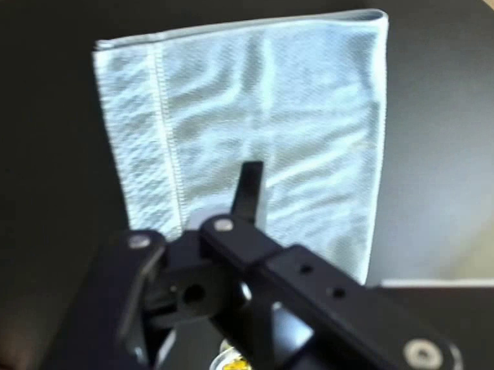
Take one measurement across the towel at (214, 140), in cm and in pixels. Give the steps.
True size ≈ 34.5 cm
Edge pixels: (108, 137), (382, 146)
Apparent size = √((382 − 108)² + (146 − 137)²) = 274 px
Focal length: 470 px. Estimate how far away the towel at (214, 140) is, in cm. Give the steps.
Depth = focal length × true size ÷ apparent size = 470 × 34.5 ÷ 274 = 59.2 cm
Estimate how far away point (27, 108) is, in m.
0.493
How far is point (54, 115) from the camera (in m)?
0.503
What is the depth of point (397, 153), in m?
0.674
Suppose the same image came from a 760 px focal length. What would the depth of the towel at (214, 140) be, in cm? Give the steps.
Depth = focal length × true size ÷ apparent size = 760 × 34.5 ÷ 274 = 95.7 cm
